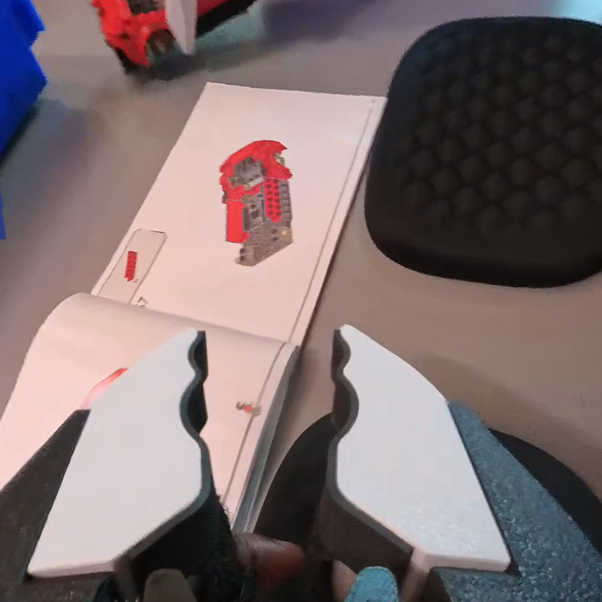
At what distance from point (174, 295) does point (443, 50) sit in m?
0.217

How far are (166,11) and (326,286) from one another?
0.709 ft

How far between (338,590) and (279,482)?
45 mm

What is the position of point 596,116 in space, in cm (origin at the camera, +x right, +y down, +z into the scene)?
(14.5, -8.8, 23.2)

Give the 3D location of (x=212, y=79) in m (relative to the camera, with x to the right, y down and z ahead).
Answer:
(-0.067, -0.158, 0.321)

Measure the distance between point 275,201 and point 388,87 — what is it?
0.115 metres

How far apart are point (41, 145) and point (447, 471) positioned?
0.350 metres

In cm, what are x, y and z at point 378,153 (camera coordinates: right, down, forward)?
(4.1, -7.9, 24.6)

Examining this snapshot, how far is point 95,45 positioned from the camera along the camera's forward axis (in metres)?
0.364

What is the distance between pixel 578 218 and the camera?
0.203 metres

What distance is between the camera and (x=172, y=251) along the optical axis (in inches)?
9.42

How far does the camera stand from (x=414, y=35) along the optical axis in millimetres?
319

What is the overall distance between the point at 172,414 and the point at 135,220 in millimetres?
201

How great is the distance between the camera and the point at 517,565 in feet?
0.192

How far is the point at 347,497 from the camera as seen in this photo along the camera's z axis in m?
0.068

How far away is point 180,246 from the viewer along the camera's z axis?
24.2cm

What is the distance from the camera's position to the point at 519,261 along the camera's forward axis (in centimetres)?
19.8

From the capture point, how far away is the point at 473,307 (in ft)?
0.668
